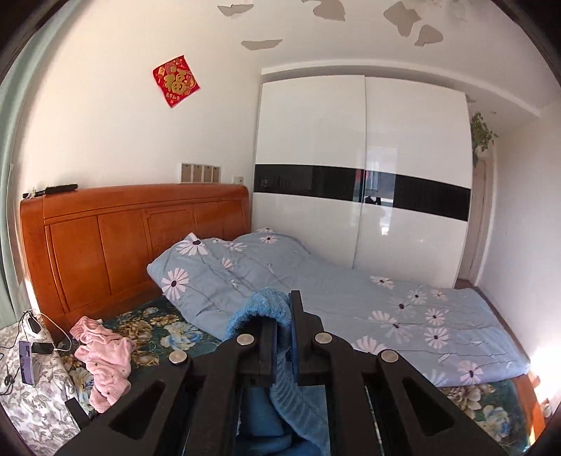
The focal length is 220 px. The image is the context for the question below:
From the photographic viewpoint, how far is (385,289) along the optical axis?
1.30m

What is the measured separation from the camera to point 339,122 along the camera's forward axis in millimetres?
1670

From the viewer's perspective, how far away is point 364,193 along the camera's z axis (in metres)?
1.72

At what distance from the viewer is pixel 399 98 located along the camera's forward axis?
4.531ft

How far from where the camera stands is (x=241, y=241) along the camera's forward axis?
1535mm

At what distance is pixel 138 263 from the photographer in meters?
0.96

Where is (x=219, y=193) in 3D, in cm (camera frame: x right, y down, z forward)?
(-45.5, -36.6, 156.0)

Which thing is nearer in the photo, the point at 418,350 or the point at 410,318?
the point at 418,350

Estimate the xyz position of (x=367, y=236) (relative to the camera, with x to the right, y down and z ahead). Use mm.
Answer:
(767, -43, 1780)

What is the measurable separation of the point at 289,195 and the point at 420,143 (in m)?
1.32

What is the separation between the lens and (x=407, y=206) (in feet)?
5.19

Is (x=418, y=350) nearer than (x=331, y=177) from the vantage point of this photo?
Yes

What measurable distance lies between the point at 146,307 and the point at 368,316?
1.18 metres

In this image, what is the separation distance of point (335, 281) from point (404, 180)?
1.04 m

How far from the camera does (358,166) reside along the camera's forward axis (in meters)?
1.70

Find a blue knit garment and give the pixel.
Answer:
(266, 306)

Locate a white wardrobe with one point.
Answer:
(364,175)

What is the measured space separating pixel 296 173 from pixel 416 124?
1233 mm

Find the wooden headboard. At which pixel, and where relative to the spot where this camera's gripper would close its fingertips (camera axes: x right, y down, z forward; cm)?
(115, 242), offset (-79.8, -3.3, 70.1)

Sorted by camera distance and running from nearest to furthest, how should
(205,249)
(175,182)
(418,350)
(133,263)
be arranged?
1. (418,350)
2. (133,263)
3. (205,249)
4. (175,182)
